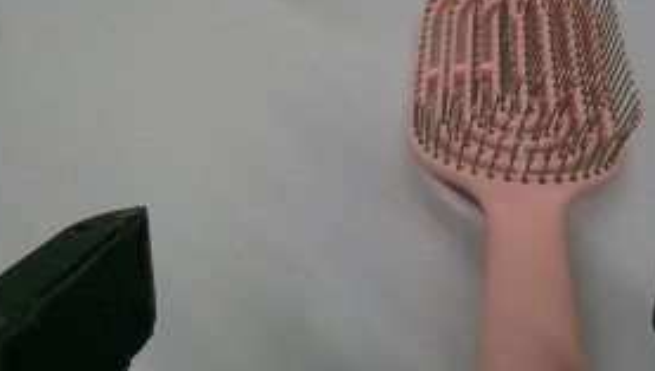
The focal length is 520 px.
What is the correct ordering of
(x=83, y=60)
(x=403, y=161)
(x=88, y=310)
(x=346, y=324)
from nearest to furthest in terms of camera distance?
(x=88, y=310) < (x=346, y=324) < (x=403, y=161) < (x=83, y=60)

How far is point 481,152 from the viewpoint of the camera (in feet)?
0.51

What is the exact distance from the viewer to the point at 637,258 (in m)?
0.14

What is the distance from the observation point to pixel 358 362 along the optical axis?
139 millimetres

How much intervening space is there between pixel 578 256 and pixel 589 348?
27mm

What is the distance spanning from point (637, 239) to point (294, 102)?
4.98 inches

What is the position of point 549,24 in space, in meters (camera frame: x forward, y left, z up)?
(0.191, -0.085, 0.061)

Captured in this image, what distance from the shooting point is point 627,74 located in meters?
0.19

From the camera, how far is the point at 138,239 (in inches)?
3.25

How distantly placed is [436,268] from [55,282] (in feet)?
0.36

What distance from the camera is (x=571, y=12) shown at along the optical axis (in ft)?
0.64

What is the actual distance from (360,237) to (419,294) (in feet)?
0.09

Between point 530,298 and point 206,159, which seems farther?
point 206,159

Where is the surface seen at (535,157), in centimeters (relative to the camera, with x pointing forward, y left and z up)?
(15.1, -6.2, 0.9)

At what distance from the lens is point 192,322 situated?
0.15 meters

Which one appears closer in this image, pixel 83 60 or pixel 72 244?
pixel 72 244

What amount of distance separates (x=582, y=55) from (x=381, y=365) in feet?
0.43

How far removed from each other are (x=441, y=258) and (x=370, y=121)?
60 mm

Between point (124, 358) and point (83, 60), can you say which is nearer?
point (124, 358)

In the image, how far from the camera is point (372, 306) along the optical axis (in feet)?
0.49

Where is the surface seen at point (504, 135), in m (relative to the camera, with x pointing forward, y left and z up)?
(0.158, -0.055, 0.015)

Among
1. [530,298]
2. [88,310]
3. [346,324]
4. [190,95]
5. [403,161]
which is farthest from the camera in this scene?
[190,95]

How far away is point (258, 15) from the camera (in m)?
0.23
